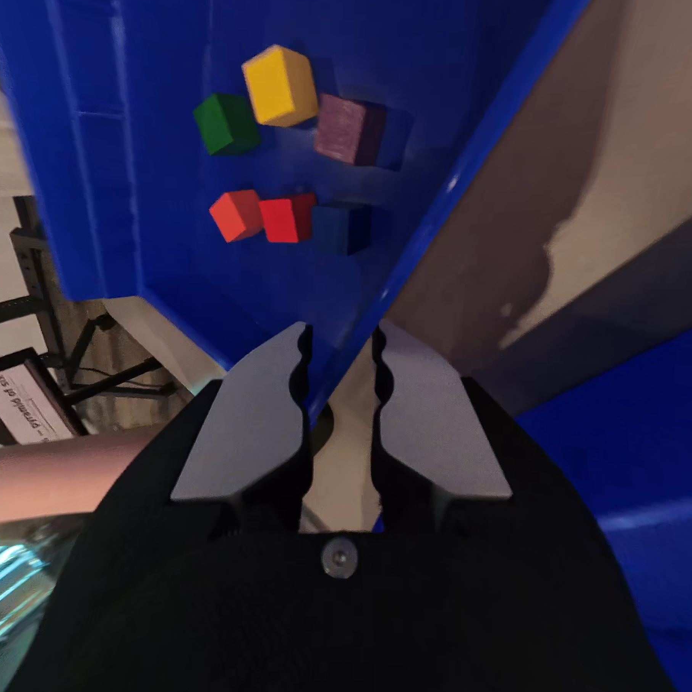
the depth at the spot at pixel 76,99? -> around 0.161 meters
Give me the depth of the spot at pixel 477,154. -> around 0.079 meters
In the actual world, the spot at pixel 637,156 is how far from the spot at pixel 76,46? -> around 0.260 meters
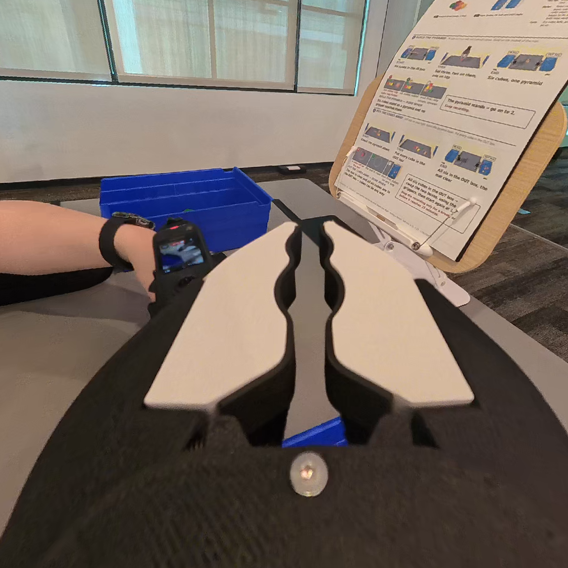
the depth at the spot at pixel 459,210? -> around 0.387 meters
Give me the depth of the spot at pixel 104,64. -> around 2.384 meters
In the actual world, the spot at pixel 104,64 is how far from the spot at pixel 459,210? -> around 2.961 meters
